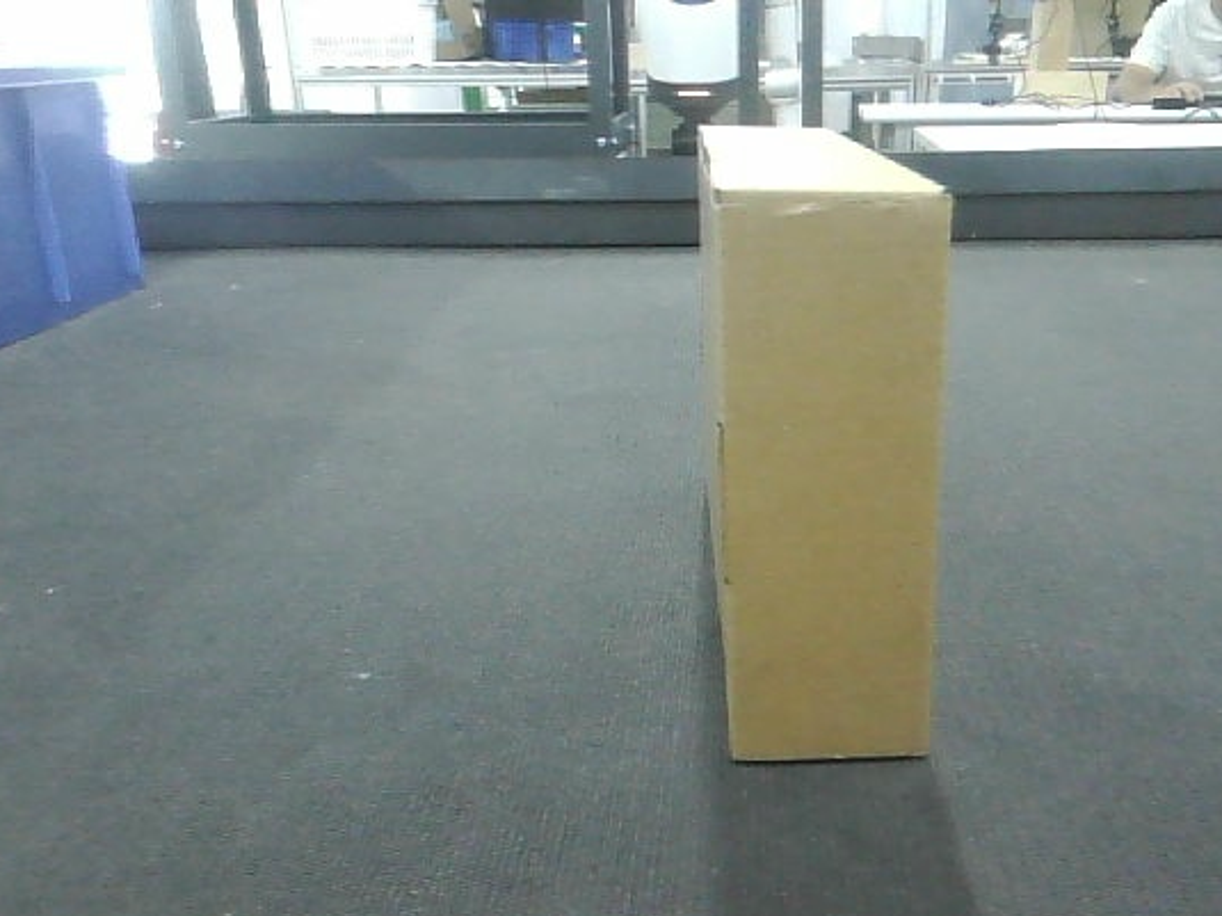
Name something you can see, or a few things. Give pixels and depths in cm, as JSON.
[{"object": "brown cardboard box", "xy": [827, 247], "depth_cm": 25.6}, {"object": "dark grey conveyor belt", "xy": [352, 617], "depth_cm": 40.7}, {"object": "blue plastic shelf bin", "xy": [60, 225], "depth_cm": 80.2}, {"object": "black metal frame post", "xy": [606, 135], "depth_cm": 175.2}]
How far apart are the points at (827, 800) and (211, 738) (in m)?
0.186
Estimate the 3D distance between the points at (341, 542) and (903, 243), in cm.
30.3
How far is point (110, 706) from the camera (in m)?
0.357
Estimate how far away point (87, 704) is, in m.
0.357
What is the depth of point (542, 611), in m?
0.412
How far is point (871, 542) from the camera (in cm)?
28.3
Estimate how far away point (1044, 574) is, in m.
0.425
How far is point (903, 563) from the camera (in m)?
0.284
